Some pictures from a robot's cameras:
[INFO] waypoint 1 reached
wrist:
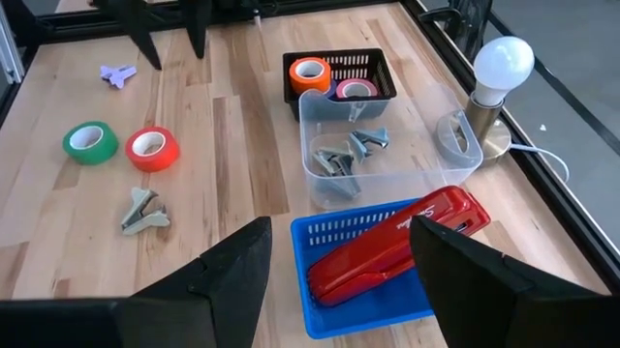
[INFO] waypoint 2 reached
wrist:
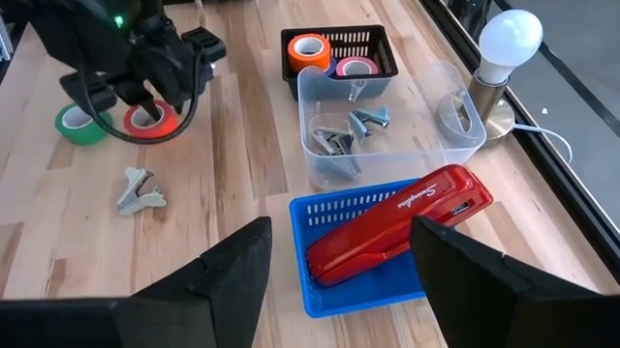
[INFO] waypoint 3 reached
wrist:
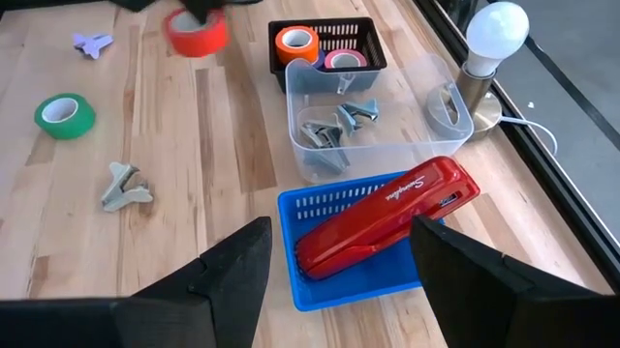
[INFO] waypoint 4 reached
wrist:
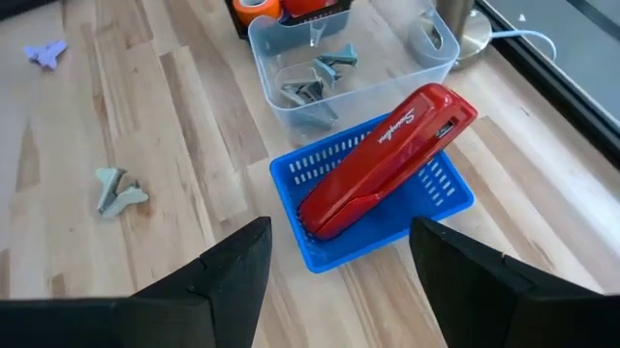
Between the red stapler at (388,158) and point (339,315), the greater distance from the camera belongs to point (339,315).
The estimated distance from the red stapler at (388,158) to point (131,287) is 289 millimeters.
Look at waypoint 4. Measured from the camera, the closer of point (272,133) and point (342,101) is point (342,101).
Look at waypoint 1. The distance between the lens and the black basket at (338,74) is 516 millimeters.
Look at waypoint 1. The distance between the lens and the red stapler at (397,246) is 263 millimeters.
